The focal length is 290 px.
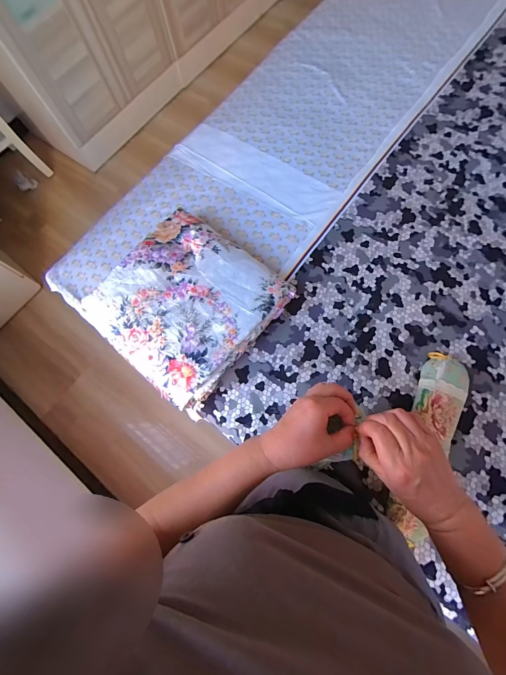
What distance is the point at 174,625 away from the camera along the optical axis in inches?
6.17

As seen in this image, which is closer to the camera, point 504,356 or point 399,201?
point 504,356

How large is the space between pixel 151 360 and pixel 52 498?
0.829 metres

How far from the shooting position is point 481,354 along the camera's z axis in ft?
2.334

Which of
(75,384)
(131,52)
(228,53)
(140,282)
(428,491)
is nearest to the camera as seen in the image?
(428,491)

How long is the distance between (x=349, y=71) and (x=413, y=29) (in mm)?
356

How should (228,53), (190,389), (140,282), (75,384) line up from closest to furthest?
1. (190,389)
2. (140,282)
3. (75,384)
4. (228,53)

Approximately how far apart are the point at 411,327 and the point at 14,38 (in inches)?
71.64

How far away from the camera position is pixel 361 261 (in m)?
0.805

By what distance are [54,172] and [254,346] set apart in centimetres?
176.9

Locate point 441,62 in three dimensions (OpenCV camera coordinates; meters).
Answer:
(0.682, -0.996, 1.058)

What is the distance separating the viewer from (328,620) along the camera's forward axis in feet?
0.584

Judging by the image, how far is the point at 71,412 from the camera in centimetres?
138.0

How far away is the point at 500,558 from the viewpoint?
259mm

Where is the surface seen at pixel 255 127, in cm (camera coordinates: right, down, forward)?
(0.8, -73.1, 101.6)

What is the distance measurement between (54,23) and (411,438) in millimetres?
2003

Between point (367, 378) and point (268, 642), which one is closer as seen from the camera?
point (268, 642)

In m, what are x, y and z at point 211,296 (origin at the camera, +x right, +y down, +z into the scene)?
(-0.103, -0.101, 0.724)

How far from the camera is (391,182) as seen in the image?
35.16 inches

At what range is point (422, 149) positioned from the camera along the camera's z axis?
936 mm

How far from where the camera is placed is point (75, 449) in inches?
54.56

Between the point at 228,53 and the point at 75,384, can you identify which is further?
the point at 228,53

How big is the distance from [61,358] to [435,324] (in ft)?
5.039
